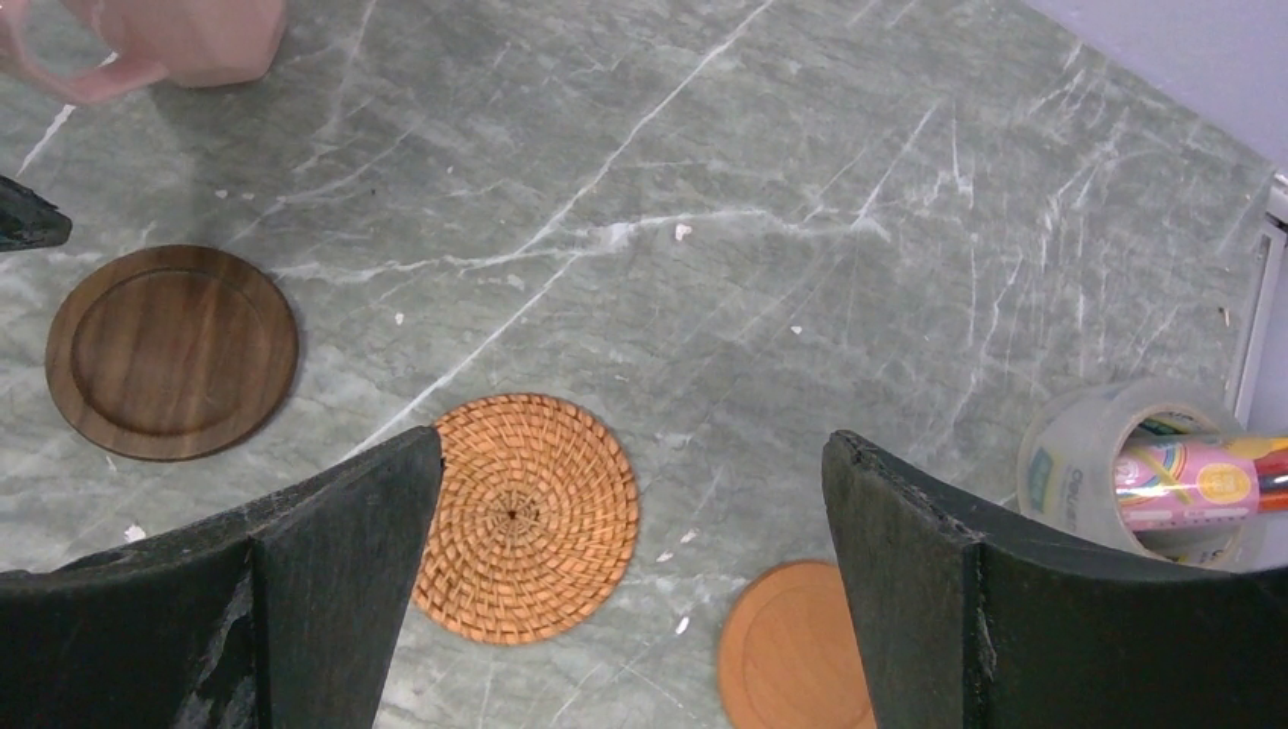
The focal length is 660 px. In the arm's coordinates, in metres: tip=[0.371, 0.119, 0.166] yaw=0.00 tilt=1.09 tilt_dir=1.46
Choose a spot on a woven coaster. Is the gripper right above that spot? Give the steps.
Woven coaster: at (524, 517)
Going straight down, the gripper lands at: (574, 472)
Offset right in the picture: about -0.021 m
Offset up in the picture: about -0.019 m
Picture right, in the arm's axes = (cos(yaw), sin(yaw)) = (cos(0.00), sin(0.00)) = (1.000, 0.000)
Picture up, in the arm's axes = (-sin(yaw), cos(yaw)) = (0.000, 1.000)
Move = offset right * picture right + offset up * picture up = -0.021 * (1.000, 0.000) + (-0.019) * (0.000, 1.000) = (-0.021, -0.019) m
Goal = tip + move = (0.371, 0.119) + (-0.021, -0.019) = (0.350, 0.100) m
Length of the move = sqrt((-0.021)^2 + (-0.019)^2) = 0.028 m
Lined up (within 0.02 m)? 0.028 >= 0.02, so no
